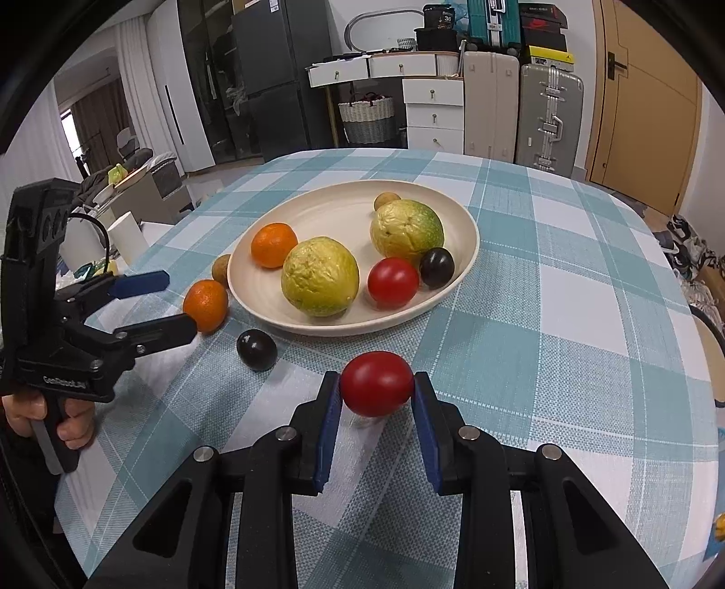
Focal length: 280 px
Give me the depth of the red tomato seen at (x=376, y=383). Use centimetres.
11.5 centimetres
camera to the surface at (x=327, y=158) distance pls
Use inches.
18.5 inches
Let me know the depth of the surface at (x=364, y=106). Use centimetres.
148.6 centimetres
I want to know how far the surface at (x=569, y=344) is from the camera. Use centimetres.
16.0 centimetres
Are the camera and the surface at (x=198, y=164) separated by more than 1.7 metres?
yes
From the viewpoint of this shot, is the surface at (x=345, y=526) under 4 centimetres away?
no
